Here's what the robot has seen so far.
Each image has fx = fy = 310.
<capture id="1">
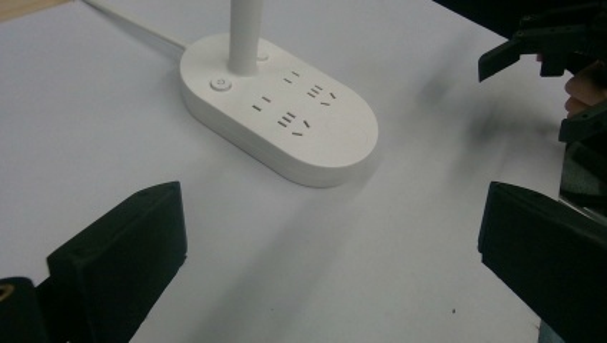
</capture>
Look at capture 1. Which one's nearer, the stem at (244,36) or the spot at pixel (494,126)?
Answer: The stem at (244,36)
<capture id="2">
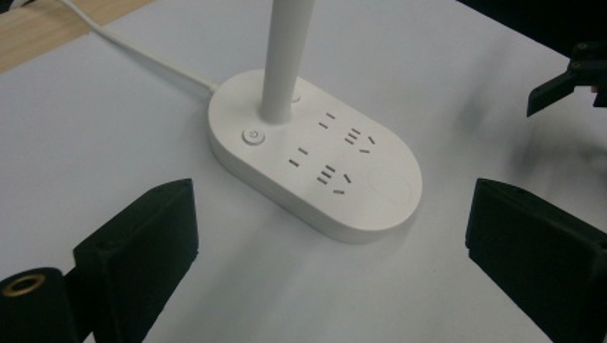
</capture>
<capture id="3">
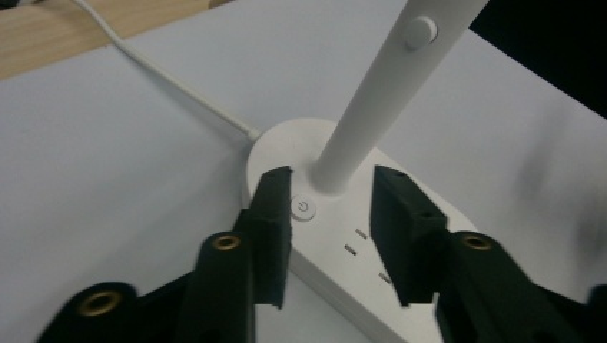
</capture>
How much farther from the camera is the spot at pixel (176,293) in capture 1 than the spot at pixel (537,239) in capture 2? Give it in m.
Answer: 0.118 m
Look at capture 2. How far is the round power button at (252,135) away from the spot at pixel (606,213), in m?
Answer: Around 0.345 m
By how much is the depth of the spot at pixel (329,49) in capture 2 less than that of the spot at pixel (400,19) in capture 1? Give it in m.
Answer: 0.086 m
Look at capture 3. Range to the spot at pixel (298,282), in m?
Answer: Around 0.188 m
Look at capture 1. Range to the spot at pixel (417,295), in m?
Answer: Around 0.220 m
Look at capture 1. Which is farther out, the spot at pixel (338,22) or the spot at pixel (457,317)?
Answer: The spot at pixel (338,22)
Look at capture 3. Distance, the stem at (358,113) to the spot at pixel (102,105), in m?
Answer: Around 0.181 m
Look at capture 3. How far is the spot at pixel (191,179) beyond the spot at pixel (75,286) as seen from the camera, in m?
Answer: Around 0.046 m
